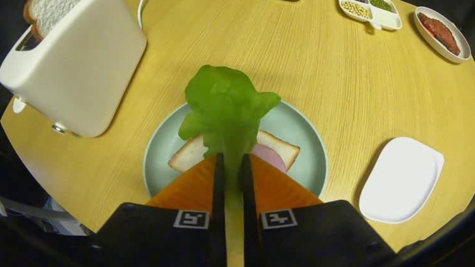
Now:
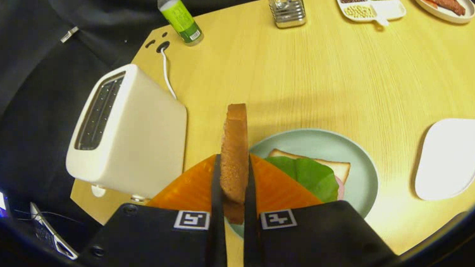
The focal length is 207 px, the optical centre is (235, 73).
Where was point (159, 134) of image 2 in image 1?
[104, 57]
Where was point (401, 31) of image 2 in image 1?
[389, 42]
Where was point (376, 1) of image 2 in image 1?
[376, 7]
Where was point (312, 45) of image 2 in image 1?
[297, 21]
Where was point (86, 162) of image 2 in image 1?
[18, 64]
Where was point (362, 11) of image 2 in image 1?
[358, 10]
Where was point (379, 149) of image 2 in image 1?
[334, 140]
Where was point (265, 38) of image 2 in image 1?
[252, 1]
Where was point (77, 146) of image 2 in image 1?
[19, 48]
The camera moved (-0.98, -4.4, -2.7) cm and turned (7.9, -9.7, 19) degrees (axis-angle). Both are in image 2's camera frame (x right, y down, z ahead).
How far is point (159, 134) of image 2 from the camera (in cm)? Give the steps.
Same point in image 1: (104, 57)
Lens distortion: too large to triangulate
Estimated depth ≈ 27.7 cm
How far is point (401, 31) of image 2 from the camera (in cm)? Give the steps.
Same point in image 1: (389, 42)
Lens distortion: too large to triangulate
Estimated depth ≈ 33.2 cm
